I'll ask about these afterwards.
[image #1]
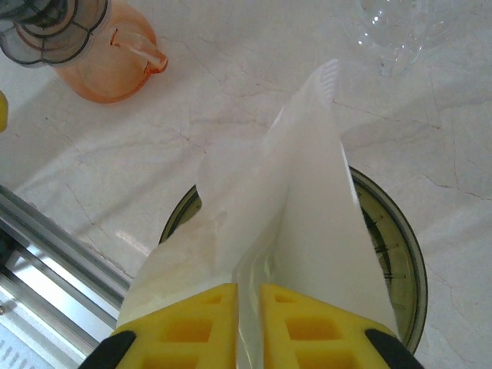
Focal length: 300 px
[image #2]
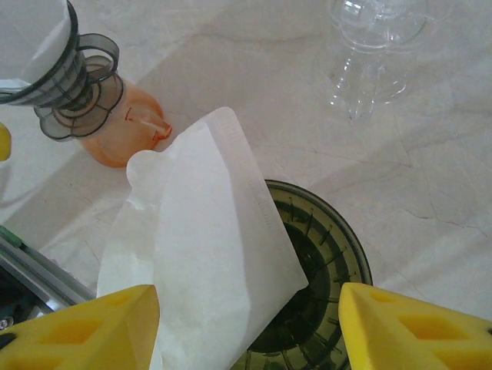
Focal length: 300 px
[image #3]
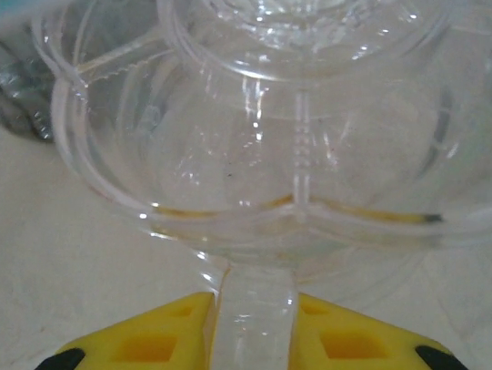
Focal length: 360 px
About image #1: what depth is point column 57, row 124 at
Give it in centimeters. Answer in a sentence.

I'd say 32.7 cm.

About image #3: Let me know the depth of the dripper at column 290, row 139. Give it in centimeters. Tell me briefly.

Around 15.6 cm.

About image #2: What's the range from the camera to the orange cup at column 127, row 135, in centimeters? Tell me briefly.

Approximately 32.0 cm.

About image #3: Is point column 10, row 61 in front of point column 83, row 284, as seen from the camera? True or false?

true

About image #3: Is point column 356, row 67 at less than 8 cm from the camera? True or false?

false

